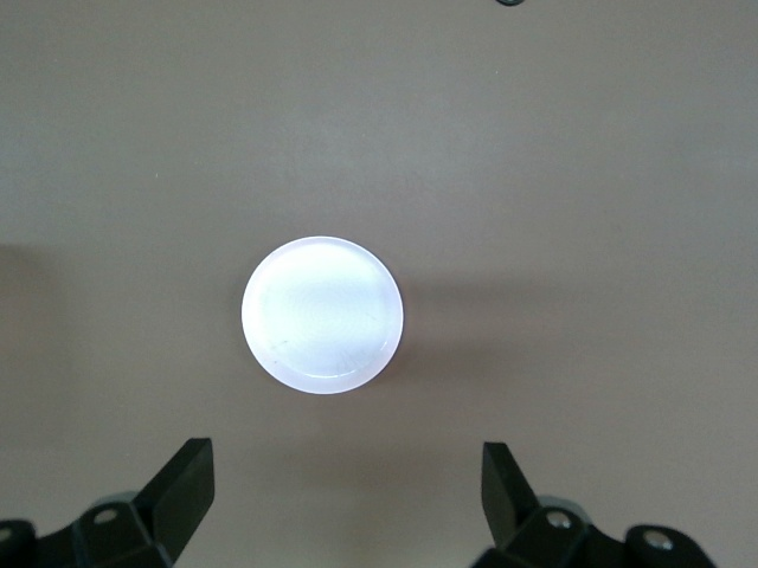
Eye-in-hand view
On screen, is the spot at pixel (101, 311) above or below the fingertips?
above

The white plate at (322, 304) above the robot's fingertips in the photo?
yes

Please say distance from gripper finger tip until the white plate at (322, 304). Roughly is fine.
15 inches

